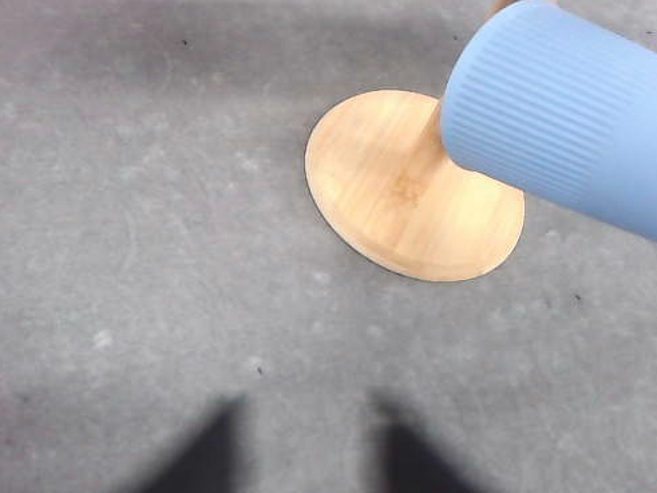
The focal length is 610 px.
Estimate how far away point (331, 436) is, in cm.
30.8
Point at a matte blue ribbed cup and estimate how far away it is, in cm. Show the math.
Position in the image: (561, 107)
Opposite edges: (564, 204), (627, 40)
Span in the image = √((627 − 564)² + (204 − 40)²) = 176 px
True span ≈ 6.9 cm
Depth = focal length × true span / span in the image = 610 × 6.9 / 176 = 23.9 cm
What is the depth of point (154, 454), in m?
0.283
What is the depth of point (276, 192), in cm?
38.1
